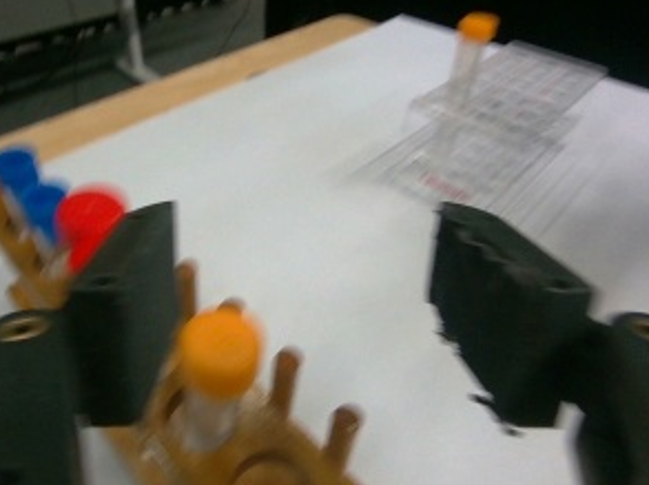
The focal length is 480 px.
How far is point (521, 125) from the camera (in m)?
0.317
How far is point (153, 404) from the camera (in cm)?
15.0
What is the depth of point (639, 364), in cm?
6.1
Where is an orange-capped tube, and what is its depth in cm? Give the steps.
Position in the image: (220, 337)
Edge pixels: (184, 380), (253, 380)
Span in the image = 253 - 184 = 69 px
True span: about 1.7 cm
Depth = focal length * true span / span in the image = 480 * 1.7 / 69 = 11.8 cm
